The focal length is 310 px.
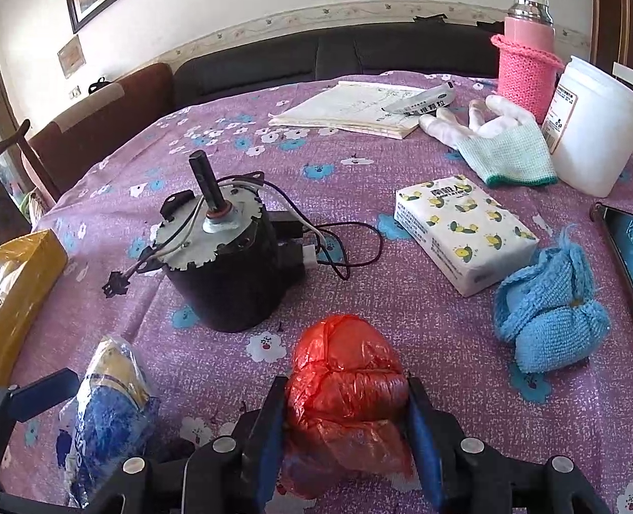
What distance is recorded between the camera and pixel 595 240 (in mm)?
156

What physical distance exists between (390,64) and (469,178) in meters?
1.206

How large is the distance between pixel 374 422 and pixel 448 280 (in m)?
0.093

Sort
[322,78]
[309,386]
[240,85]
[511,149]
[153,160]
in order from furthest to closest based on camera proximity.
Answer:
[240,85] → [322,78] → [153,160] → [511,149] → [309,386]

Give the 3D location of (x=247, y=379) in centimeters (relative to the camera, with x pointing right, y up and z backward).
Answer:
(-3.3, -5.5, -13.4)

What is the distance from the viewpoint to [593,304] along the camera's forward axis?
0.089m

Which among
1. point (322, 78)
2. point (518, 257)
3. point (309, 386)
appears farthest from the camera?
point (322, 78)

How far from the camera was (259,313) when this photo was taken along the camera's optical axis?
6.06 inches

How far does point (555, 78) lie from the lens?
263 millimetres

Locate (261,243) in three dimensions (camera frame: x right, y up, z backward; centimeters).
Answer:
(-2.4, 0.6, -13.6)

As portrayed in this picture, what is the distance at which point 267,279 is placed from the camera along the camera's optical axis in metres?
0.148

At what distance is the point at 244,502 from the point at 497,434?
9.8 cm

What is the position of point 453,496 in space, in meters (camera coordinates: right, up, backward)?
(0.031, -0.055, -0.052)

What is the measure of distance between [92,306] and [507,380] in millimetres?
273

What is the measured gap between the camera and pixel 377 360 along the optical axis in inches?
4.05

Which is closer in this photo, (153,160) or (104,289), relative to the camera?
(104,289)

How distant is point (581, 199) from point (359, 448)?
0.824 feet

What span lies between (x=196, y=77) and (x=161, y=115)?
0.302 m

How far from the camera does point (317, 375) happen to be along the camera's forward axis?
9.8 cm

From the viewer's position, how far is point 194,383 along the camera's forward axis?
0.448 feet

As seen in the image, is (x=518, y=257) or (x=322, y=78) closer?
(x=518, y=257)

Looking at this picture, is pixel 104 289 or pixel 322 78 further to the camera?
pixel 322 78

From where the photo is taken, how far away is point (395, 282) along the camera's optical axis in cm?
15.9
